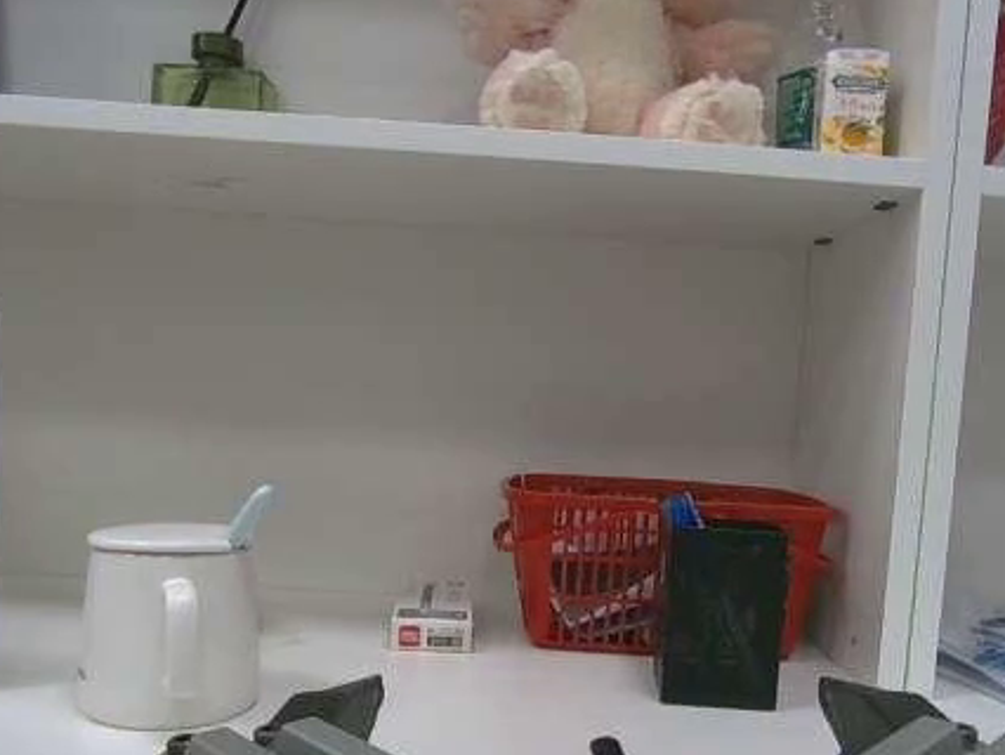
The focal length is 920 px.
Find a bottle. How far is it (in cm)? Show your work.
Position in the image: (215, 81)
Edge pixels: (156, 66), (259, 72)
Apparent size = √((259 − 156)² + (72 − 66)²) = 103 px
True size ≈ 8.1 cm
Distance = focal length × true size ÷ apparent size = 920 × 8.1 ÷ 103 = 72.3 cm
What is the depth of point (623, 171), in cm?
57.1
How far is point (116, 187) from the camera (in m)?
0.703
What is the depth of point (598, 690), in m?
0.568
